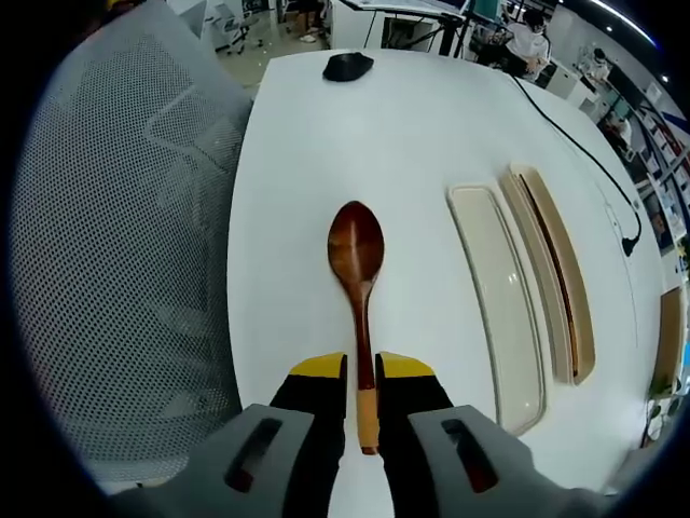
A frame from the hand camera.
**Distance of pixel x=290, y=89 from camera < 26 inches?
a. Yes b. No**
a

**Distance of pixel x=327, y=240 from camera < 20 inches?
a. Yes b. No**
a

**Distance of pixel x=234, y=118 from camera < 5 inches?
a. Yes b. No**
b

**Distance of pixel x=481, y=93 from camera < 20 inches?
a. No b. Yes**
b

